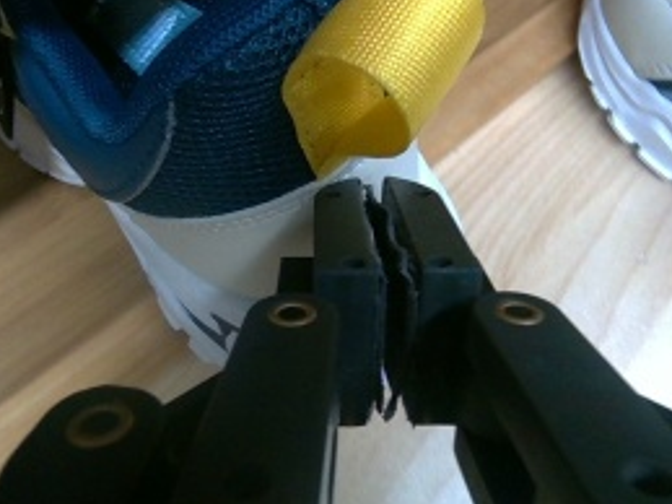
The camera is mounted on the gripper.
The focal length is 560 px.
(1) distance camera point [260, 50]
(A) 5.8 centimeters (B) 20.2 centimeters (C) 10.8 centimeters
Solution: C
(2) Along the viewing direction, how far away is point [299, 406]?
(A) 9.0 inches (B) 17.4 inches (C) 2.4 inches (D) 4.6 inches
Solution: C
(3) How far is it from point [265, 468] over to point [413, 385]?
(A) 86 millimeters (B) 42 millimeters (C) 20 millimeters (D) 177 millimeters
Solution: B
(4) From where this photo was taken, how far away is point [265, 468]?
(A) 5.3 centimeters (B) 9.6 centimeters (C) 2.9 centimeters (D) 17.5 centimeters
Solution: A
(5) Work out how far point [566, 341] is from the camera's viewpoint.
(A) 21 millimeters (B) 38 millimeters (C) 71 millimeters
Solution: C
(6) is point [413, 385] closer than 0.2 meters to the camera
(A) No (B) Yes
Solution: B
